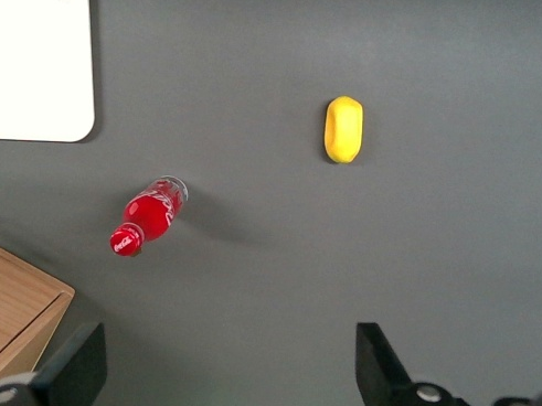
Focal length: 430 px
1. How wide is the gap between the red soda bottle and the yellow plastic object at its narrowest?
189 mm
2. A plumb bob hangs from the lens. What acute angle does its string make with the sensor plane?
74 deg
